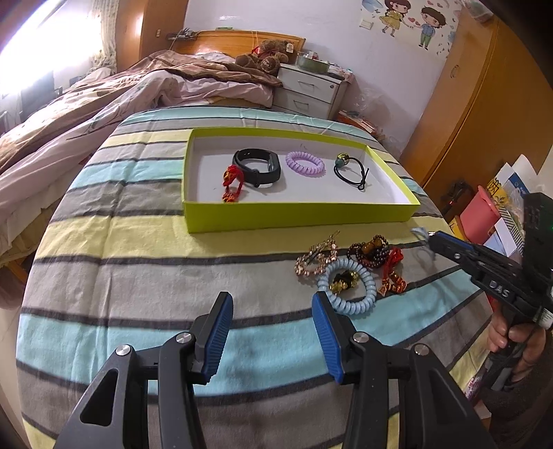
<question>Is it the case that the white nightstand at column 311, row 90 is closer to the camera than the gold hair clip at column 316, row 259? Answer yes or no.</question>
<answer>No.</answer>
<question>Is it the case that point column 329, row 387 is closer to the camera than the red knotted charm at column 392, row 273? Answer yes or no.</question>
<answer>Yes.</answer>
<question>Is it the case that the lime green box at column 297, row 218 is closer to the camera than point column 136, row 348? Answer yes or no.</question>
<answer>No.</answer>
<question>Is it the case that point column 223, row 276 is closer to the camera than point column 261, row 164? Answer yes or no.</question>
<answer>Yes.</answer>
<question>Is it the case that point column 290, row 220 is closer to the camera than point column 448, row 211? Answer yes or no.</question>
<answer>Yes.</answer>
